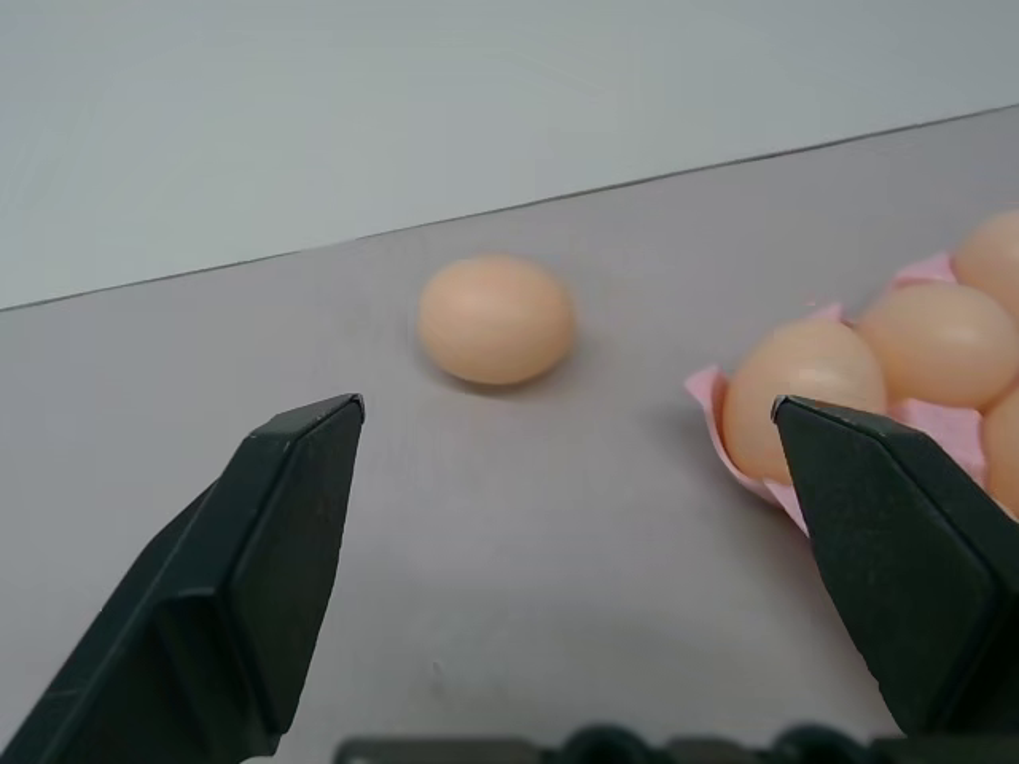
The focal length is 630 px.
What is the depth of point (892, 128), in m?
0.293
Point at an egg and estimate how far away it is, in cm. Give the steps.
Position in the image: (497, 320)
Edge pixels: (417, 321), (575, 321)
Size in the image = 575 − 417 = 158 px
Physical size ≈ 5.0 cm
Distance from the camera = focal length × physical size / size in the image = 630 × 5.0 / 158 = 19.9 cm
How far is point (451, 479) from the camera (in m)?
0.182
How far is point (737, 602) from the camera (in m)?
0.159
